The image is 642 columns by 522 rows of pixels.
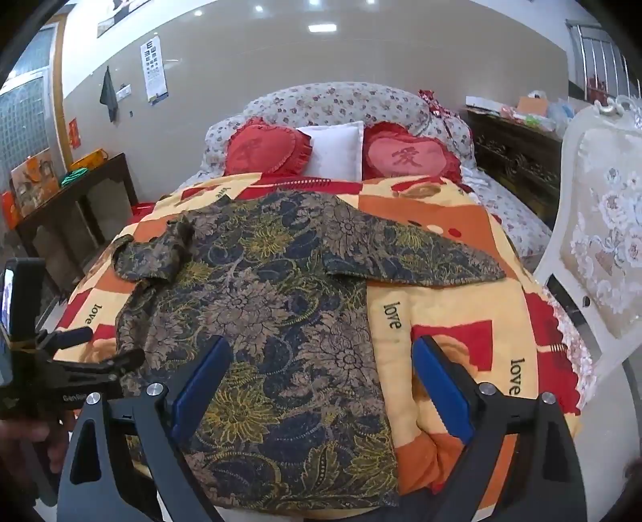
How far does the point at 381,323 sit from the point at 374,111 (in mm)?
981

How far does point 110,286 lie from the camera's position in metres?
0.402

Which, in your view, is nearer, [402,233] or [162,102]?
[402,233]

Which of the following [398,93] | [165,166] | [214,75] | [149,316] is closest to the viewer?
[149,316]

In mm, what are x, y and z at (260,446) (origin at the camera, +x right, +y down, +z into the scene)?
(-61, 177, 196)

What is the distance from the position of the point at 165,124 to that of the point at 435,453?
1.982 m

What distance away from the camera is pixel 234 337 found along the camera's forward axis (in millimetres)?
314

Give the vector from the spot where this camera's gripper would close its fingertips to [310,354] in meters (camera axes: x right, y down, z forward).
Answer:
(-0.015, 0.068, 0.161)

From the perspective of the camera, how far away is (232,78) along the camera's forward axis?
1.056 metres

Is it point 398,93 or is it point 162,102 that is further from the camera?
point 162,102

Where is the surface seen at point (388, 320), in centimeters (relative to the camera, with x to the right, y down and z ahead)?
(9.7, 7.5, 34.6)

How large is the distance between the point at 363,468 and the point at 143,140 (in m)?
2.088

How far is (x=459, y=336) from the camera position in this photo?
320mm

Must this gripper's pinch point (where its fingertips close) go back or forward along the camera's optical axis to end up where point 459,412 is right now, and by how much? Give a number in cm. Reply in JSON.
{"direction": "back", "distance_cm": 6.5}

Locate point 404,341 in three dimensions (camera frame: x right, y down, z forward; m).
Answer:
(0.116, 0.102, 0.323)

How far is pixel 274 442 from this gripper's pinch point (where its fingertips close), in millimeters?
161

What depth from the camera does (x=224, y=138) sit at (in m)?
1.013

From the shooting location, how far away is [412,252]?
0.427 m

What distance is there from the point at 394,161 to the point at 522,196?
2.088 ft

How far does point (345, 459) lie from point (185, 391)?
0.201 metres

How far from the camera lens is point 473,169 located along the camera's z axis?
0.961 metres

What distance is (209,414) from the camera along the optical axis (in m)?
0.222

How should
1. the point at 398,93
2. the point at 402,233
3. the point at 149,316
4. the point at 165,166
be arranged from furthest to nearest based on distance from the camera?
the point at 165,166 → the point at 398,93 → the point at 402,233 → the point at 149,316

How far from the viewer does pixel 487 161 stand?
101.2 centimetres

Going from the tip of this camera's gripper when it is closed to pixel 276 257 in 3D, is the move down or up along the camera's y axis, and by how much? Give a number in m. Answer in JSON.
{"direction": "up", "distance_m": 0.057}

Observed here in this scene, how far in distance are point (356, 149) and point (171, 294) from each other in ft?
2.831

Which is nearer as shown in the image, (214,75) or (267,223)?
(267,223)
